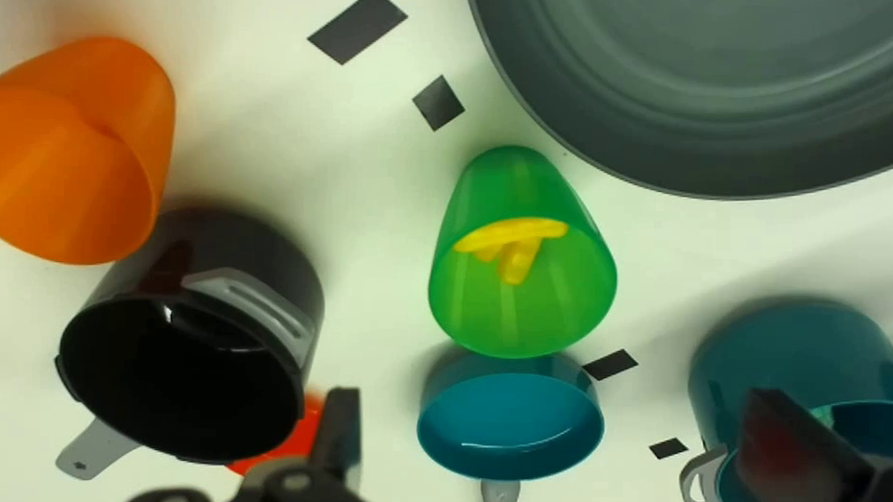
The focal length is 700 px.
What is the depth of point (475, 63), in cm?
31.1
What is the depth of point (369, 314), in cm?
41.4
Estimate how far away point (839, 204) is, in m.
0.353
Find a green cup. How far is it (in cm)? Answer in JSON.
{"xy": [517, 322], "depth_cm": 33.4}
